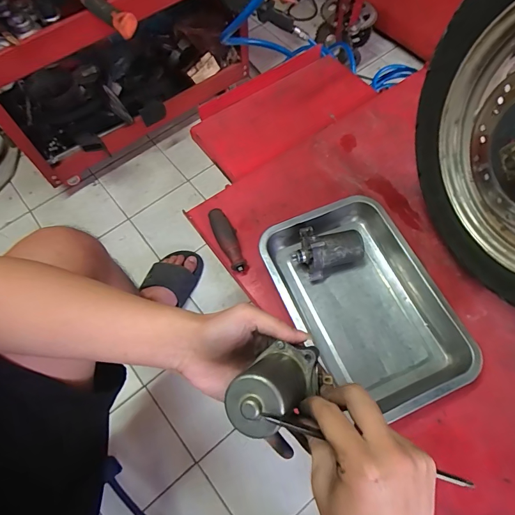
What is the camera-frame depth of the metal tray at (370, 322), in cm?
54.5
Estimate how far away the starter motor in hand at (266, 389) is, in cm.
31.0
